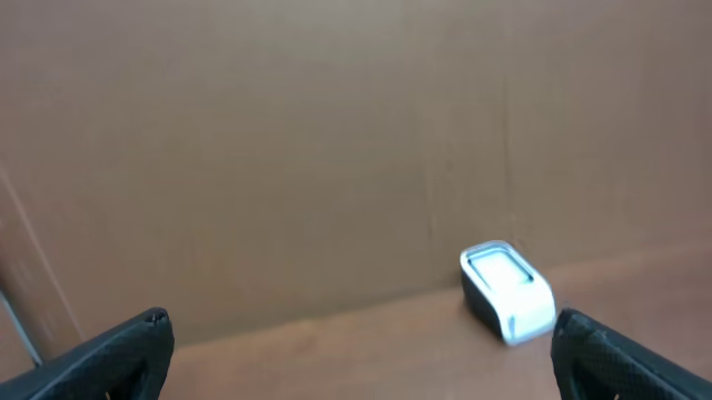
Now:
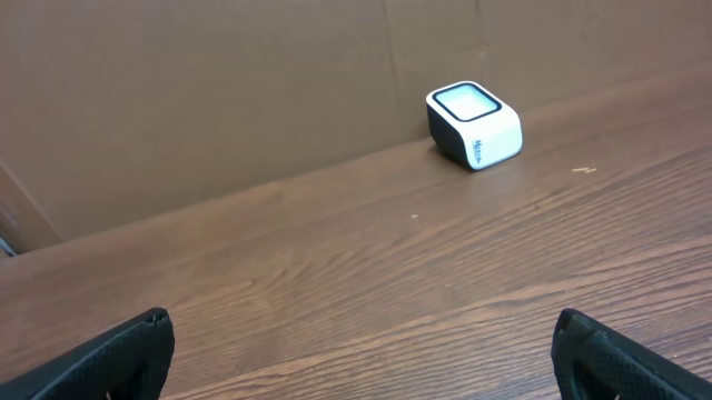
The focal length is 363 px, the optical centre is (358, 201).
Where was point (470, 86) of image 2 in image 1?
[503, 252]
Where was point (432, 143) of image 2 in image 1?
[463, 297]
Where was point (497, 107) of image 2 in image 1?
[530, 278]
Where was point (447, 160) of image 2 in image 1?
[479, 323]
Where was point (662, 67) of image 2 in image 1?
[687, 233]
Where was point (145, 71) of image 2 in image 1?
[202, 213]
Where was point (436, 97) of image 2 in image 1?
[470, 259]
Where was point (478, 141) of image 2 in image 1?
[513, 317]
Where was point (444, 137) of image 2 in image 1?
[477, 302]
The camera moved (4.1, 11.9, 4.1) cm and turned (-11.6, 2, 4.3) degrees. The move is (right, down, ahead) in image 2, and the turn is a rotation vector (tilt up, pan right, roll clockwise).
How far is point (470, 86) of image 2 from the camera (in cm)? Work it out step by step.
Same point in image 1: (503, 252)
Lens distortion: small
With the camera's turn undone = (503, 252) rotated by (11.6, -2, -4.3) degrees = (488, 168)
Disparity in y = 168 - 86 = 82 px
Pixels from centre = 168 - 201 = -33 px
Depth = (focal length × move down - pixels from centre × move ahead) / disparity = (363 × 11.9 - (-33) × 4.1) / 82 = (4319.7 - (-135.3)) / 82 = 4455 / 82 = 54.3 cm
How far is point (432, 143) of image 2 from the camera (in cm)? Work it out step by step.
Same point in image 1: (463, 297)
Lens distortion: small
With the camera's turn undone = (463, 297) rotated by (11.6, -2, -4.3) degrees = (450, 214)
Disparity in y = 214 - 143 = 71 px
Pixels from centre = 214 - 201 = 13 px
Depth = (focal length × move down - pixels from centre × move ahead) / disparity = (363 × 11.9 - 13 × 4.1) / 71 = (4319.7 - 53.3) / 71 = 4266.4 / 71 = 60.1 cm
